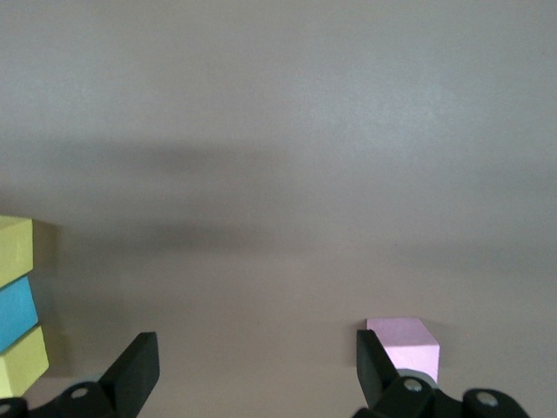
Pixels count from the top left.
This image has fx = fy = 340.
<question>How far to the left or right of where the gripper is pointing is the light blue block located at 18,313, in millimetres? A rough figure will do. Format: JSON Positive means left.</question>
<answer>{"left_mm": 288}</answer>
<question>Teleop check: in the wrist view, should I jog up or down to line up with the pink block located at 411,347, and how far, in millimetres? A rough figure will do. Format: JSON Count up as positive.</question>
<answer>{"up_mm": -110}</answer>
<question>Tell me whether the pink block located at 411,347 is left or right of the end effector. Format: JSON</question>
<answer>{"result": "right"}</answer>
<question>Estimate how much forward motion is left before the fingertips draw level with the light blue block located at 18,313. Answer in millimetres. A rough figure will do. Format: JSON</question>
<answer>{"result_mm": 214}</answer>
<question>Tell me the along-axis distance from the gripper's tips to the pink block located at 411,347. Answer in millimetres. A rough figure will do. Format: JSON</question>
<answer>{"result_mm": 183}</answer>
